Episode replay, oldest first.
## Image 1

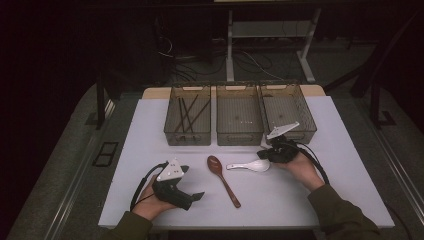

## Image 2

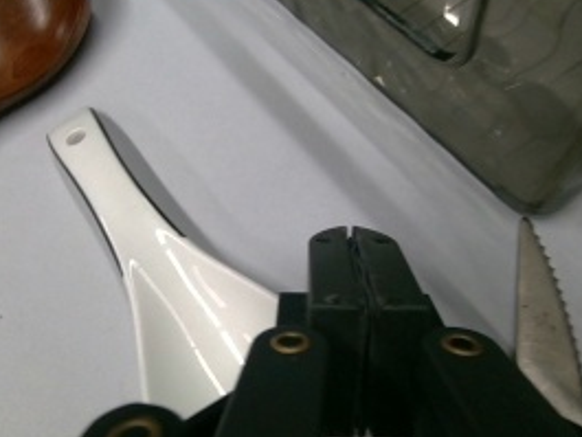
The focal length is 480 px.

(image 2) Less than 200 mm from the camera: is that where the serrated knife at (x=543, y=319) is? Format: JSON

{"answer": true}

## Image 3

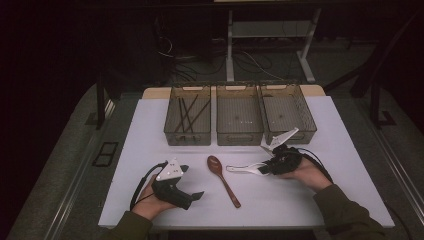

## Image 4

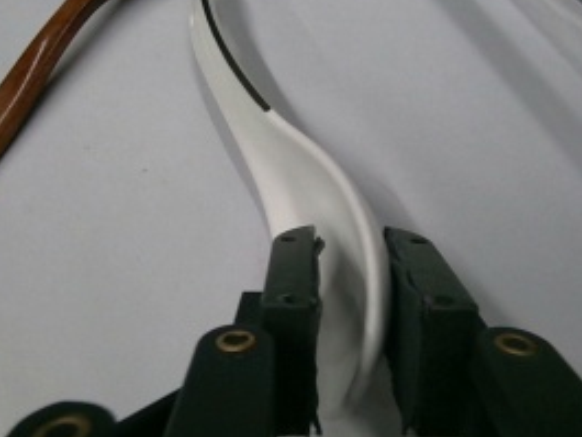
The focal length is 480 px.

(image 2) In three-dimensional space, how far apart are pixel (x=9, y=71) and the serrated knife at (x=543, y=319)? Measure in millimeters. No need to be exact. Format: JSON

{"answer_mm": 175}

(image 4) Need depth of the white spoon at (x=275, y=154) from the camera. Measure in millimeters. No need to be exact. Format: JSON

{"answer_mm": 108}

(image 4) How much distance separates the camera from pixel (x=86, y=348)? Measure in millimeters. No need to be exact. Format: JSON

{"answer_mm": 123}

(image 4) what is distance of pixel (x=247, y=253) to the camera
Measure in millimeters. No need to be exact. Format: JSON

{"answer_mm": 122}

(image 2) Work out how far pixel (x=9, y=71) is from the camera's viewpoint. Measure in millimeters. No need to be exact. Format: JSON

{"answer_mm": 158}

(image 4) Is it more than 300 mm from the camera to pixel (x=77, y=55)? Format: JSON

{"answer": false}

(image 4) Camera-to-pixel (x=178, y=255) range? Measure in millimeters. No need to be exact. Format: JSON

{"answer_mm": 128}

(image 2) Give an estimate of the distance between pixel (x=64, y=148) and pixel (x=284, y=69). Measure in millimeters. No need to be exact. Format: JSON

{"answer_mm": 73}

